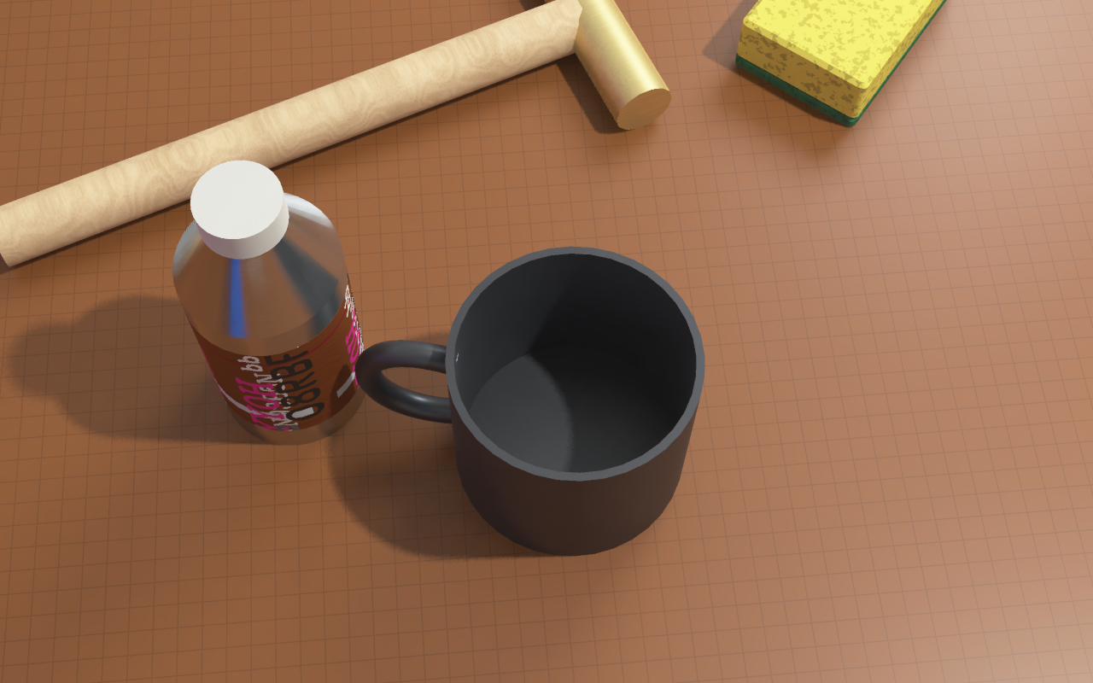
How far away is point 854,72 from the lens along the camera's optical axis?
643mm

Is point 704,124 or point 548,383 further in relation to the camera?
point 704,124

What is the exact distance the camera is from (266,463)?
0.59 metres

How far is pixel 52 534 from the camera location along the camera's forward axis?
58.1cm

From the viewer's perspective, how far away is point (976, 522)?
0.59 metres

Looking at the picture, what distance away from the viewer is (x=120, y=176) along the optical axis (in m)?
0.62

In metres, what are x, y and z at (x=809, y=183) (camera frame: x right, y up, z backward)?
(0.114, 0.069, -0.655)

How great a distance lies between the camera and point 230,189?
0.49 metres

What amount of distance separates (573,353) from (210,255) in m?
0.17

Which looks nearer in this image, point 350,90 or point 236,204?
point 236,204

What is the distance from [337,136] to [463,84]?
0.195 feet

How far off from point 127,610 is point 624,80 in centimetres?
29.8

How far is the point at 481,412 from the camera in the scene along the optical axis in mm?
601

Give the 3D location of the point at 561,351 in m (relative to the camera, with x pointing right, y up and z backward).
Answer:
(0.006, -0.004, -0.614)

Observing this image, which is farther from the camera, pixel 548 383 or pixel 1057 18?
pixel 1057 18

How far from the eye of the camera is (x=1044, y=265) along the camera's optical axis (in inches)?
25.13

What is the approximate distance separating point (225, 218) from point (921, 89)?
1.125 feet
